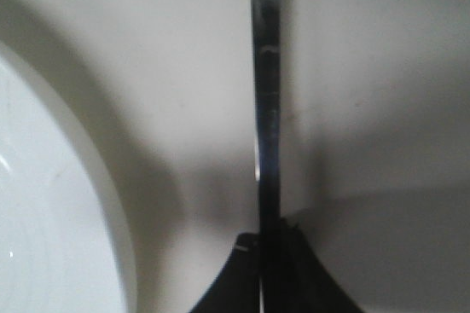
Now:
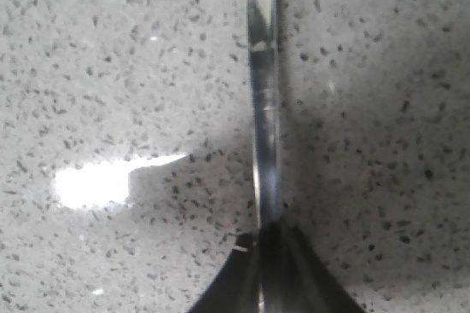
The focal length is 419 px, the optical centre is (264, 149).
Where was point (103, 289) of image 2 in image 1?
out of view
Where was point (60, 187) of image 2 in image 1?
out of view
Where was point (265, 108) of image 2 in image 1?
moved
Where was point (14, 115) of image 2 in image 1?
out of view
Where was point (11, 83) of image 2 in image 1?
out of view
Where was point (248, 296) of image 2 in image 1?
on the gripper
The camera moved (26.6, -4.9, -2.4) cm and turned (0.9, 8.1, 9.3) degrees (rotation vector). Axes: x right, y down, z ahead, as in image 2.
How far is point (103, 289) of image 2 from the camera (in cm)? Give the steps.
Same point in image 1: out of view, so can't triangulate
Depth: about 13.2 cm
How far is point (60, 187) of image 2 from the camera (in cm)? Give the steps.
Same point in image 1: out of view, so can't triangulate
Depth: about 12.5 cm
